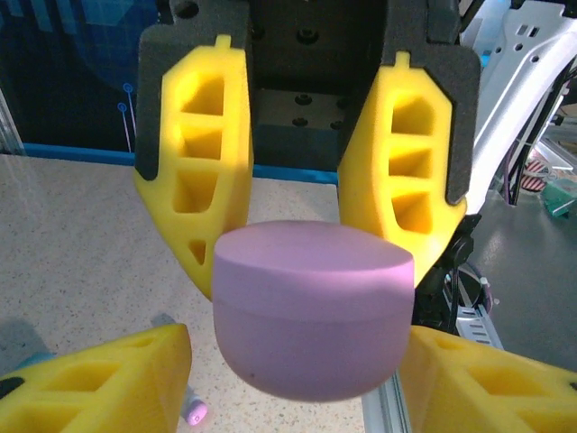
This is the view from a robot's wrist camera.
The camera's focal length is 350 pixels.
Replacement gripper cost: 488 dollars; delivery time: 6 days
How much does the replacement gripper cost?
488 dollars
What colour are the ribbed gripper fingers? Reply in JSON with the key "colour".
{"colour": "yellow"}
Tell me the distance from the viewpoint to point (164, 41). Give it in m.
About 0.083 m.
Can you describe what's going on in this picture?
A robot gripper with fingers full of cut-out slots is holding a smooth, rounded purple object above a pale speckled surface. More fingers of the same kind reach in from the lower corners, and a small pink-ended item lies on the surface below. A dark panel with a blue edge stands behind, and white metal framework and cables are visible on the right.
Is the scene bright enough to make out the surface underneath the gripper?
Yes, the light is good enough to see its speckled pattern.
